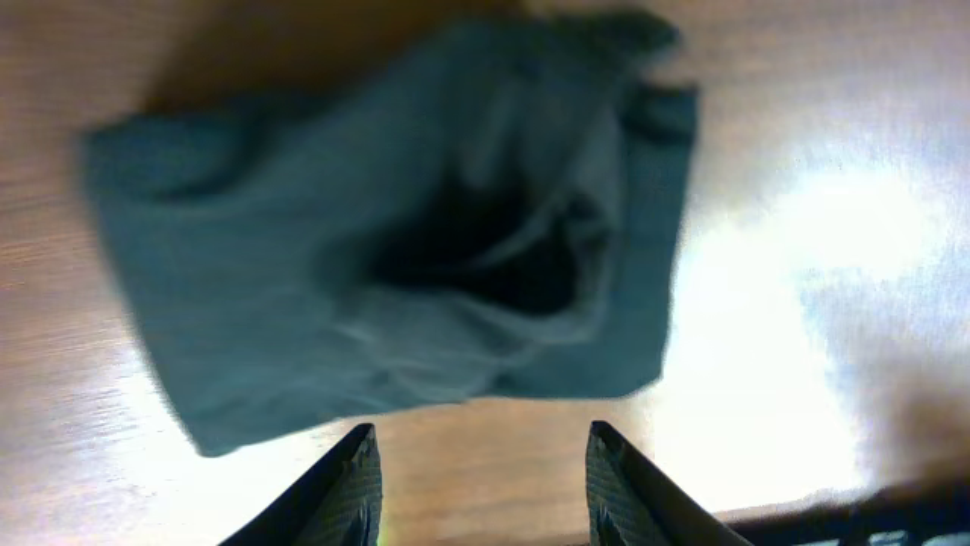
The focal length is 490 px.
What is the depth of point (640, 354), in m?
0.249
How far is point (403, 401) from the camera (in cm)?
25.7
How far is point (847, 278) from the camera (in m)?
0.267
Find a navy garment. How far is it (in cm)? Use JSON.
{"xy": [391, 244], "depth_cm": 21.4}
